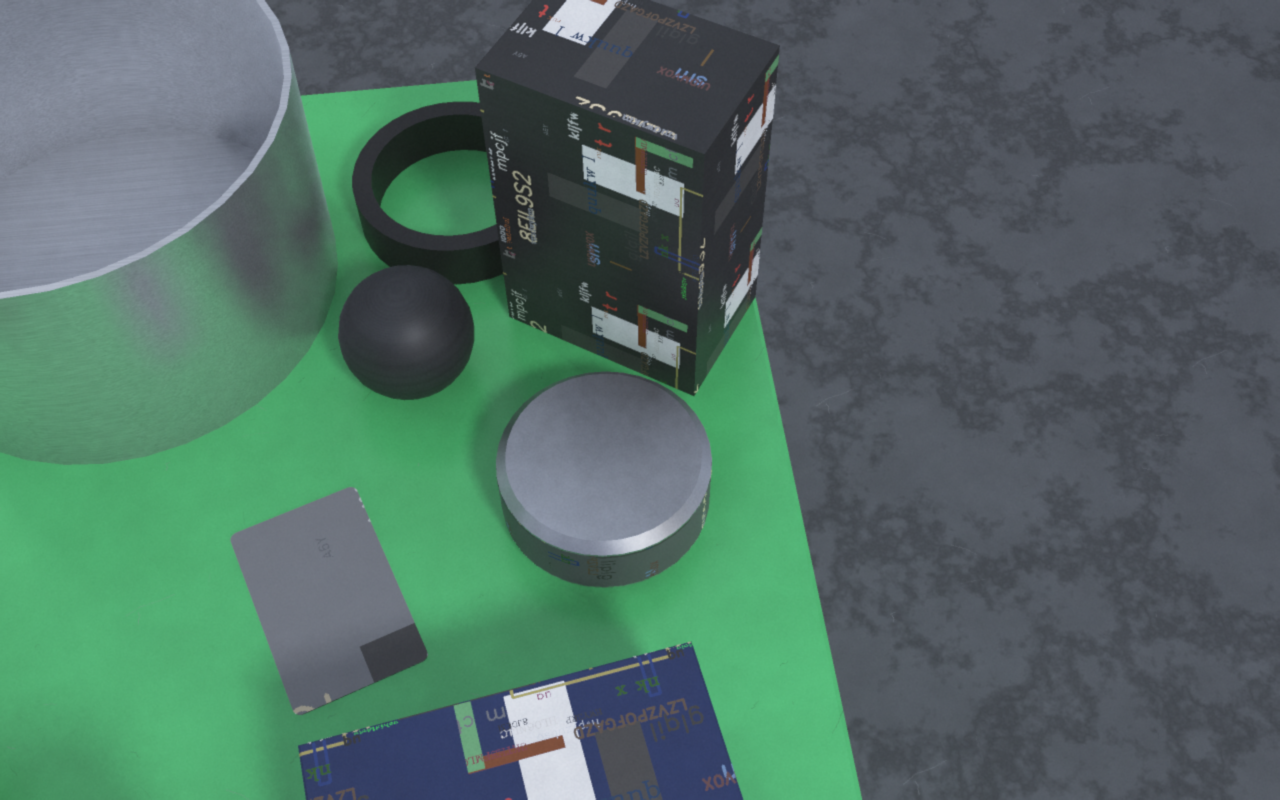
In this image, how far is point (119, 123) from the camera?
68.6cm

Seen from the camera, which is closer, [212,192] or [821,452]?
[212,192]

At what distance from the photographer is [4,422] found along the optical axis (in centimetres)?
56.4

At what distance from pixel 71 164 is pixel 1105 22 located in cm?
139.1

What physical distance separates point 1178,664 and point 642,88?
95.6cm

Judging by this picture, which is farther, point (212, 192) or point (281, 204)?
point (212, 192)

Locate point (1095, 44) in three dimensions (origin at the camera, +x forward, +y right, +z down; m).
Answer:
(1.703, 0.553, -0.432)

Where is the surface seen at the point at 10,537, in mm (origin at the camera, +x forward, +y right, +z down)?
(570, -256, 56)

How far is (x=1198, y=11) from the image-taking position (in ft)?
5.693

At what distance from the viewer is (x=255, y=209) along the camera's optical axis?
537mm

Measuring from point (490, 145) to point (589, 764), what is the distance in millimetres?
238

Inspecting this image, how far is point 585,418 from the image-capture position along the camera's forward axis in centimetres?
55.8

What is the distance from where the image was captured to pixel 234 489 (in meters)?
0.581

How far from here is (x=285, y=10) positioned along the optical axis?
1749 millimetres

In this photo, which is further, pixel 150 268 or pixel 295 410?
pixel 295 410

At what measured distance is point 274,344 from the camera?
59.2cm

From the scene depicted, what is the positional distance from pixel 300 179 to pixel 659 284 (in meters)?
0.154
